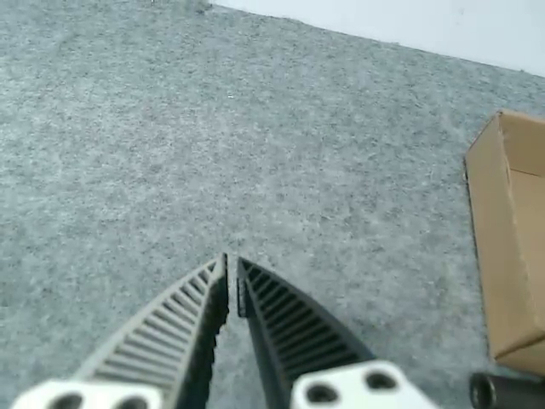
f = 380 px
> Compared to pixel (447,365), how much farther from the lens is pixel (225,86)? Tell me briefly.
Approximately 118 mm.
